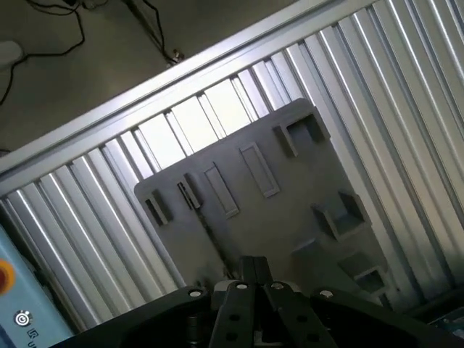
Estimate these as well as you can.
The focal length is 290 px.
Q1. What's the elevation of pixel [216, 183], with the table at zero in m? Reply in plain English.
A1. It's 0.017 m up.

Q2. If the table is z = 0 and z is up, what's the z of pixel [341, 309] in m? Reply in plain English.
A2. It's 0.220 m up.

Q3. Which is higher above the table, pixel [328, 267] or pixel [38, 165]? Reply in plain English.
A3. Pixel [328, 267] is higher.

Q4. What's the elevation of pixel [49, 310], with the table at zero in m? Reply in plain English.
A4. It's 0.037 m up.

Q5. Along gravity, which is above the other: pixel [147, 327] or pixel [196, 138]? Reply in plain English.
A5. Pixel [147, 327] is higher.

